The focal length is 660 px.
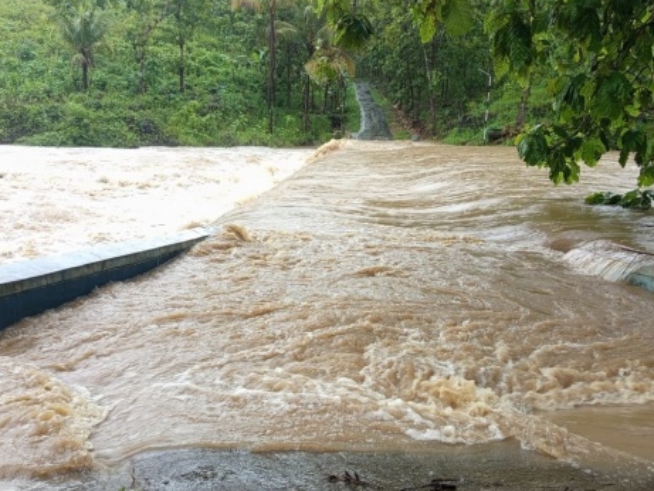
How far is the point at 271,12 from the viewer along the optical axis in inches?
1264

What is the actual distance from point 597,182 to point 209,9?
31752 millimetres

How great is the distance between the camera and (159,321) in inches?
208

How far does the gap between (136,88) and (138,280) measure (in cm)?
3269

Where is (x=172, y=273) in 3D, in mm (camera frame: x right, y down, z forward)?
(-1592, 285, 6818)

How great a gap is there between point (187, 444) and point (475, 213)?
804 centimetres

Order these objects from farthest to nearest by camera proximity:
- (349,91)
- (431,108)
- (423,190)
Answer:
(349,91)
(431,108)
(423,190)

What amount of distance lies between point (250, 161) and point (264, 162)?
2.15ft

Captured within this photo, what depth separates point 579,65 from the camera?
17.4ft

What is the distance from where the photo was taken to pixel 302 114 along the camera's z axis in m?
40.2

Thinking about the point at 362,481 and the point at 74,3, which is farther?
the point at 74,3

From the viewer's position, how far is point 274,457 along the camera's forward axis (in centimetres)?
307

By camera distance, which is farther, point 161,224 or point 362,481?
point 161,224

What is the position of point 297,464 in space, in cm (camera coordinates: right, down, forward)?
(-13, 99, 299)

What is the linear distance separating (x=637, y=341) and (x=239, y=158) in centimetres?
2222

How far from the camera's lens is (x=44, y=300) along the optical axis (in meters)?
5.37

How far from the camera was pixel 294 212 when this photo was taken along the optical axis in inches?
410

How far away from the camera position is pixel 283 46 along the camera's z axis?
38.9m

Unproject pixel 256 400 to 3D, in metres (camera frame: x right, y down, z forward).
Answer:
(-0.40, 0.89, 3.77)

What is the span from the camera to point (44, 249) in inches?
329

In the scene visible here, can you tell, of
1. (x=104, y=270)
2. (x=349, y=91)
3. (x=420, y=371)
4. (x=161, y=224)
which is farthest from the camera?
(x=349, y=91)

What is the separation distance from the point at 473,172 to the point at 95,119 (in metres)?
21.8

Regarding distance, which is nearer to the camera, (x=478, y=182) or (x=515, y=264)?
(x=515, y=264)
